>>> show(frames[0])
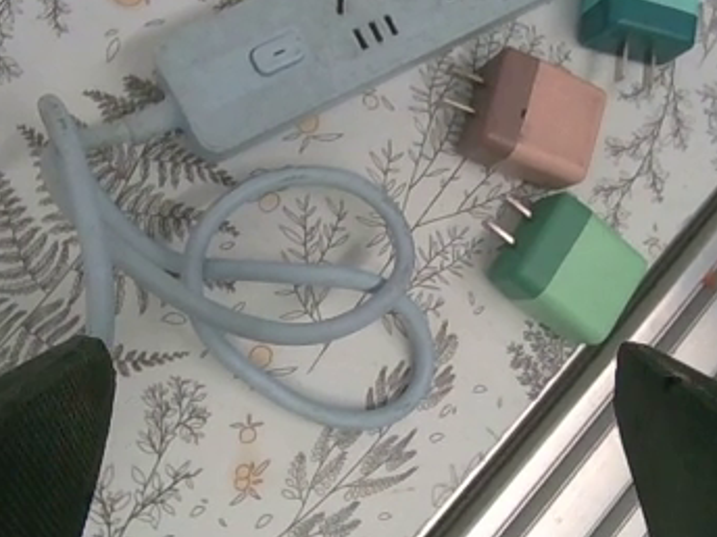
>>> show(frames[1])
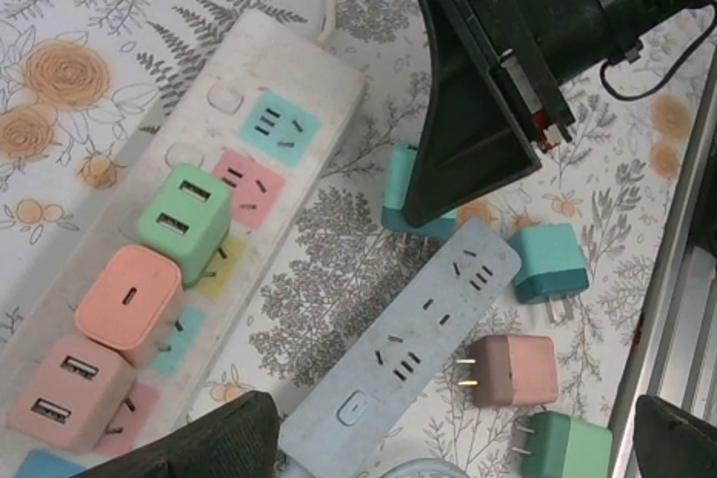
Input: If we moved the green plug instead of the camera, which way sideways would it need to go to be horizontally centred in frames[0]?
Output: left
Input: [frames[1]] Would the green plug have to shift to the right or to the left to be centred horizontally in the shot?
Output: right
